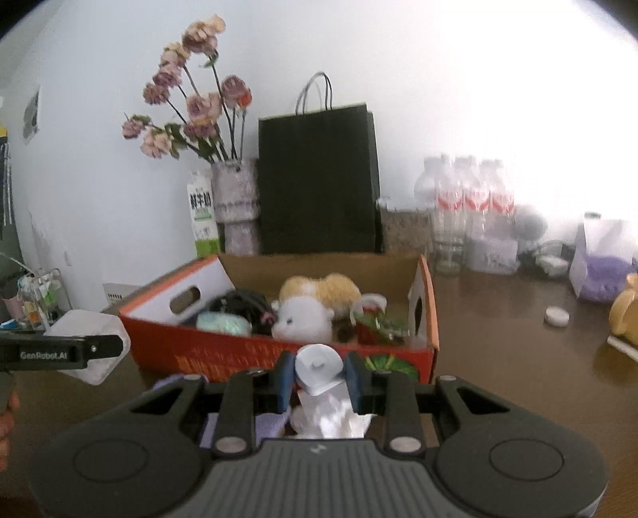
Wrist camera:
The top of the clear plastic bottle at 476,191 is 20 cm above the work surface.
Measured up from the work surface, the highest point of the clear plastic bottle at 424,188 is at 21 cm.
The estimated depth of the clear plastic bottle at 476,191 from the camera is 55 cm.
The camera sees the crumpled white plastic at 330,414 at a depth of 19 cm.
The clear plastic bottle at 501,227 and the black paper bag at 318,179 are 41 cm apart.
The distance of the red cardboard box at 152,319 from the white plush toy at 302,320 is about 19 cm.
